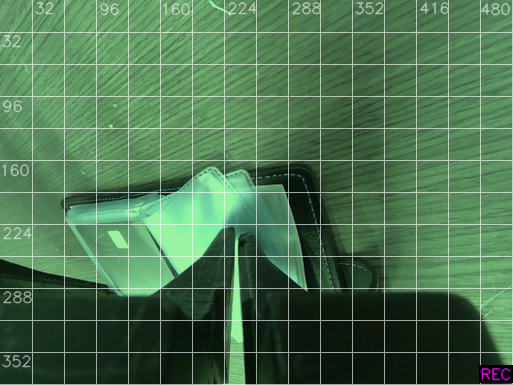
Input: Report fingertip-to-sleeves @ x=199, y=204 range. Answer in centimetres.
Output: My estimate: 2.1 cm.
